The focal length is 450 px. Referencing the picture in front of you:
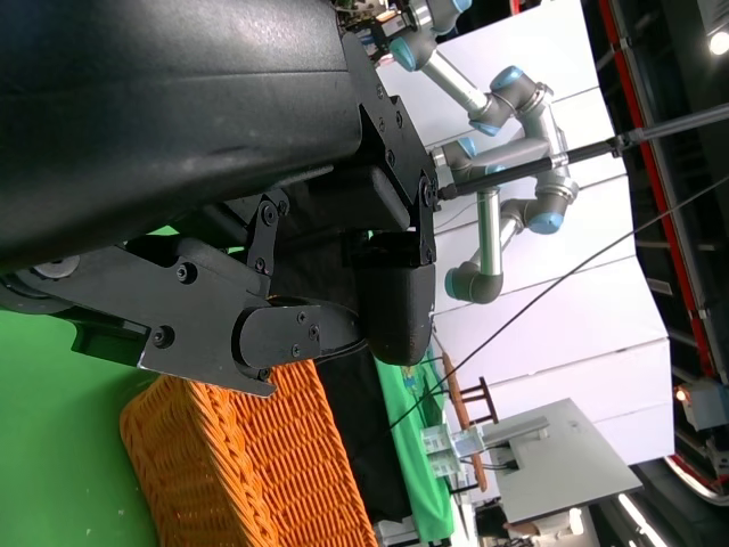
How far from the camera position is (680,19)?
3201mm

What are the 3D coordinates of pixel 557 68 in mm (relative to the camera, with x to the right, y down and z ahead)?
(739, -820, 1770)

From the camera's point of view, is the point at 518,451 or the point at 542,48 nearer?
the point at 518,451

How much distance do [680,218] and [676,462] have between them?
2.315m

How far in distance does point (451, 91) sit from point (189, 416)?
146.3cm

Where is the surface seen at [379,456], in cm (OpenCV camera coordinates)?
(1.4, 35.4, 86.7)

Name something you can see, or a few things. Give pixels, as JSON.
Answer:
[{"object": "basket", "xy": [252, 457]}]

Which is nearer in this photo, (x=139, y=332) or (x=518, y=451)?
(x=139, y=332)

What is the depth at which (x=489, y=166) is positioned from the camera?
4.453ft

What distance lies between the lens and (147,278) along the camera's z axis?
0.097 meters

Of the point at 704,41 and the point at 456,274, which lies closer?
the point at 456,274

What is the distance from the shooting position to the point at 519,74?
151.4 centimetres

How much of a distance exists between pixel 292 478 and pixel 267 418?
59 mm

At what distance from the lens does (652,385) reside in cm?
200.3

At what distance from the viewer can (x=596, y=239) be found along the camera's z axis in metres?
1.927

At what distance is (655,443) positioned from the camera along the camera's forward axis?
6.805 feet

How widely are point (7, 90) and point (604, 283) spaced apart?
216.4 cm

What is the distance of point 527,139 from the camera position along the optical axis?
159.2 centimetres
